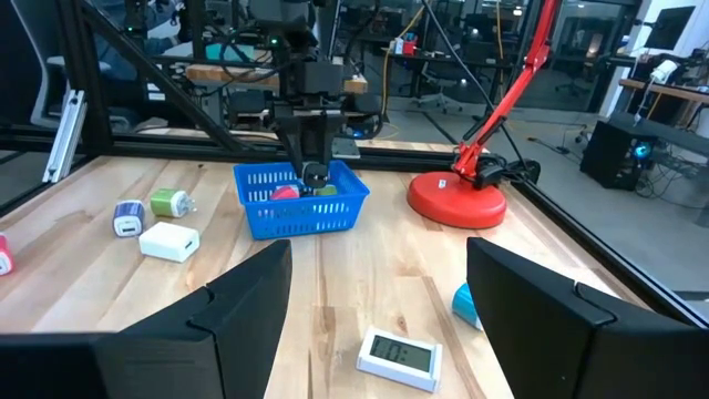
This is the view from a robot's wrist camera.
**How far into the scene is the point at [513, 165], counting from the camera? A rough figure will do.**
65 cm.

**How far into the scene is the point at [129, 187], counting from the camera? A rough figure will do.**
51 cm.

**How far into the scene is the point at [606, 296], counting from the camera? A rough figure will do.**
7 cm.

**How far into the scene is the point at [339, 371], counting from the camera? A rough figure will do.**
28 cm.

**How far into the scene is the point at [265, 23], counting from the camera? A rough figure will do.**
36 cm.

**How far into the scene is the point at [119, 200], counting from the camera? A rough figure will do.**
48 cm.

